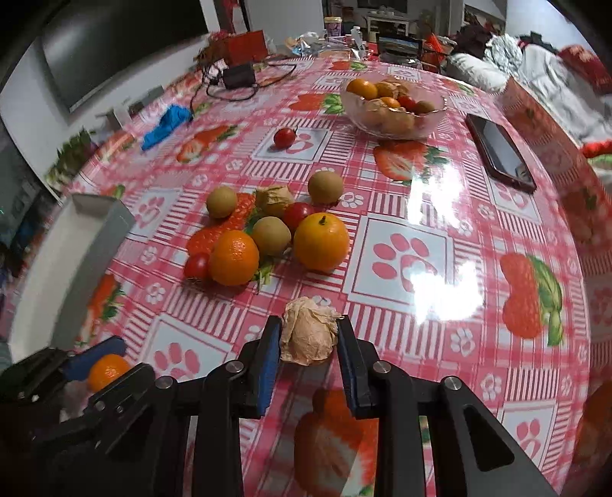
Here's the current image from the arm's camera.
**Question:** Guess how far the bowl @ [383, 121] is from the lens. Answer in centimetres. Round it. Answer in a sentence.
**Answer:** The z-distance from the camera to the bowl @ [383, 121] is 20 centimetres.

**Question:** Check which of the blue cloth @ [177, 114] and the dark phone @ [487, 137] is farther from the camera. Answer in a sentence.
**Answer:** Between the blue cloth @ [177, 114] and the dark phone @ [487, 137], the greater distance from the camera belongs to the blue cloth.

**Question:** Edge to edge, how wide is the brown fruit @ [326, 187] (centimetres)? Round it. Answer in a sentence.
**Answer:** Width-wise, the brown fruit @ [326, 187] comes in at 3 centimetres.

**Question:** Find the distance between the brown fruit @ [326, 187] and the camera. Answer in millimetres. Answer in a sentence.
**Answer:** The brown fruit @ [326, 187] sits 166 millimetres from the camera.

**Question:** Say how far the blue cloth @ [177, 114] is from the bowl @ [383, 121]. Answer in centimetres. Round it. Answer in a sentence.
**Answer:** Measured point to point, the blue cloth @ [177, 114] and the bowl @ [383, 121] are 33 centimetres apart.

